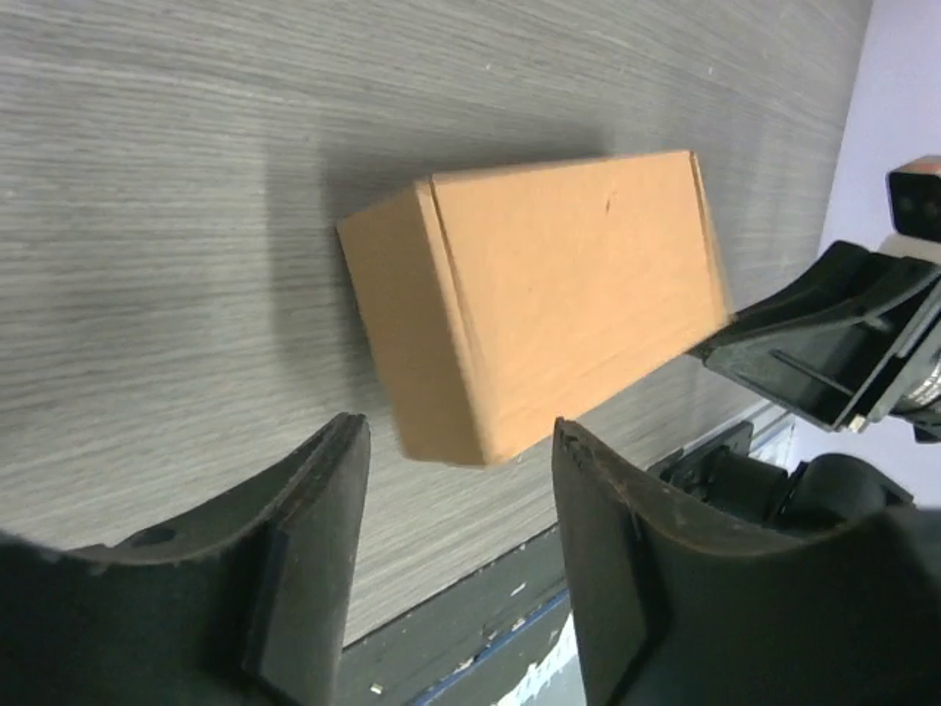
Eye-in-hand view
What's the grasp width for the box?
=> 4 inches.
